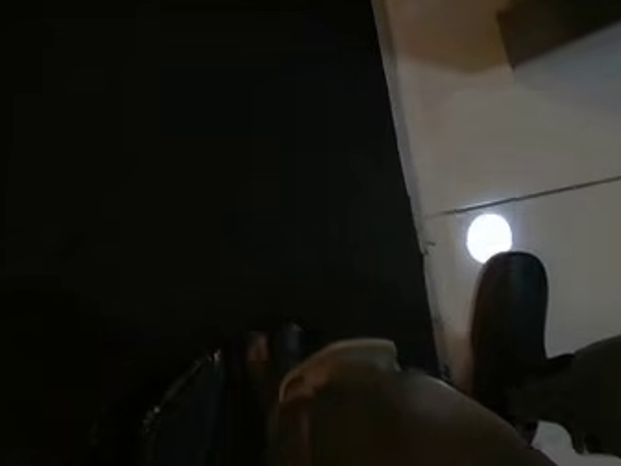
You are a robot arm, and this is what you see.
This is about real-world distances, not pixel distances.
dist the spot at pixel (475, 330) to the spot at pixel (326, 226)? Tell me briefly.
Answer: About 6.4 inches.
Guess how far the spot at pixel (374, 108) is from the lens. Tell me briefly.
Answer: 24.1 inches from the camera.
what depth is the spot at pixel (479, 128) at
Answer in a sentence.
Answer: That's 24.9 inches.
Distance of the spot at pixel (479, 128) relative to the spot at pixel (374, 108)? Answer in a sentence.
Answer: The distance is about 3.7 inches.
Is the camera more than 19 inches away from the spot at pixel (407, 43)?
Answer: Yes
From the camera, how far is the spot at pixel (326, 226)? Answer in a sentence.
Answer: It's 23.7 inches away.
Report the depth value at the spot at pixel (442, 15). Tell me briefly.
Answer: Somewhere near 24.7 inches.
